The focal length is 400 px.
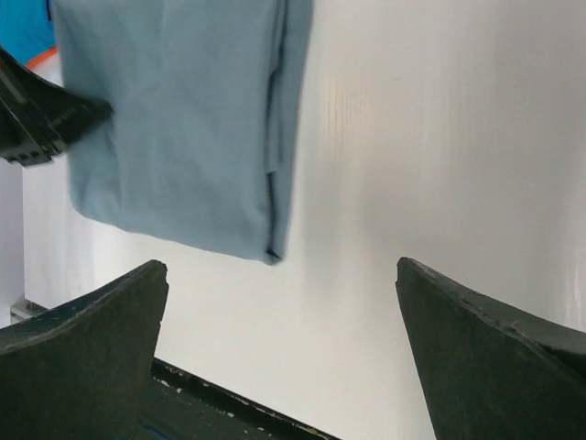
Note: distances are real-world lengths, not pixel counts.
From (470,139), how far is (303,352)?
18.2cm

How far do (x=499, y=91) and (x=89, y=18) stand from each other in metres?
0.39

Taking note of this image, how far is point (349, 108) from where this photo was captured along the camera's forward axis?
0.26 m

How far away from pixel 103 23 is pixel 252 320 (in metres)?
0.32

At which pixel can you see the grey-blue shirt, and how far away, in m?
(183, 119), 0.333 m

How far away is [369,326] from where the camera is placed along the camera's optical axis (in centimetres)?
25.5

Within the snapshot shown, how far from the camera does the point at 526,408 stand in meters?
0.07

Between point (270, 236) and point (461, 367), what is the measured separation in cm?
21.2

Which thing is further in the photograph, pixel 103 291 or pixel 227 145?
pixel 227 145

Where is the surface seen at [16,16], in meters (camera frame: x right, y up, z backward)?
(-0.386, 0.283, -0.535)

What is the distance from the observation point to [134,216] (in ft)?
1.21

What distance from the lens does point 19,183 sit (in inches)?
27.85

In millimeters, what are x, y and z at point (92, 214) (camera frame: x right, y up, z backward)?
(-211, 6, -407)

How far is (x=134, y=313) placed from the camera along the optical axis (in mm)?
114

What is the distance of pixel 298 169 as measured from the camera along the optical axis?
0.29 meters

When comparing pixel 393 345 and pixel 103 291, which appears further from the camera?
pixel 393 345

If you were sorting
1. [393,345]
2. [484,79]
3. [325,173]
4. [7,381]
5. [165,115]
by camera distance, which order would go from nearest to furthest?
1. [7,381]
2. [484,79]
3. [393,345]
4. [325,173]
5. [165,115]

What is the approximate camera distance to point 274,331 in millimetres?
306
